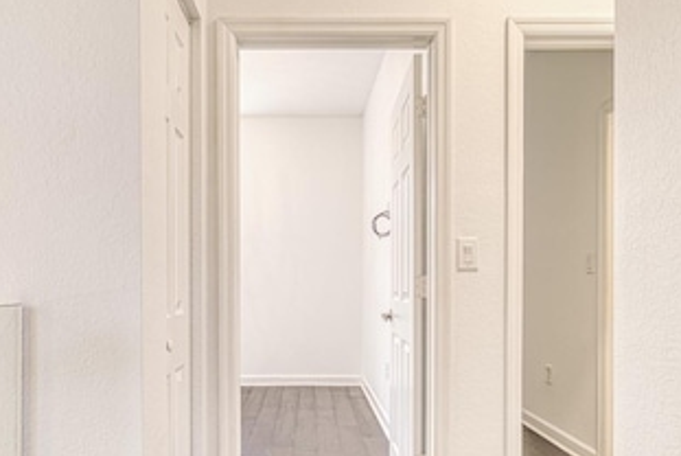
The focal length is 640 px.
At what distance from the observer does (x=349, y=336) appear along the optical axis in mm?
6369

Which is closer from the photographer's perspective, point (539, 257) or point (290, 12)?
point (290, 12)

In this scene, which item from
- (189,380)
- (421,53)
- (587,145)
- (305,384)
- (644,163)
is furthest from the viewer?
(305,384)

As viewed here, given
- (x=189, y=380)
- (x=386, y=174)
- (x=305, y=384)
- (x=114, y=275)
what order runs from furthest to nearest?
(x=305, y=384), (x=386, y=174), (x=189, y=380), (x=114, y=275)

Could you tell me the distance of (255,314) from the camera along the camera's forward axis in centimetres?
637

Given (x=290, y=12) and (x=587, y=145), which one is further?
(x=587, y=145)

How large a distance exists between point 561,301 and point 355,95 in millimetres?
2746

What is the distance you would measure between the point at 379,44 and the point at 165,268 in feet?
4.31

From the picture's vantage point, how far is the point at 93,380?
1.36 meters

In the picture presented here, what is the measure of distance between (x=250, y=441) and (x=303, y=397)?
5.40 ft

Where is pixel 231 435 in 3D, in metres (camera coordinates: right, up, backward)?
(-0.41, -0.77, -2.31)

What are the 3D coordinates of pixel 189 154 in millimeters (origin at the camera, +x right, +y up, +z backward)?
(-520, 242, -2212)

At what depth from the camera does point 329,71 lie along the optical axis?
17.2 feet

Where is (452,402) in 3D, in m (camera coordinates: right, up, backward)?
(0.41, -0.65, -2.35)

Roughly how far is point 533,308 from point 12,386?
3.53 m

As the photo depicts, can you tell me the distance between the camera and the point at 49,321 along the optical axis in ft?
4.46

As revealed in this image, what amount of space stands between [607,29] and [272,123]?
4.34 meters

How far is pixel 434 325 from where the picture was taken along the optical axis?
2389 mm

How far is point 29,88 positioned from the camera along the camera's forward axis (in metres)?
1.41

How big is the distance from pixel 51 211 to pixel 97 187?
11cm

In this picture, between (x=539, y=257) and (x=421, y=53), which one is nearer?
(x=421, y=53)

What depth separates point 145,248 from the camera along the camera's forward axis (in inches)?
56.4

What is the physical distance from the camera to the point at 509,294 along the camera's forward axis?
94.3 inches
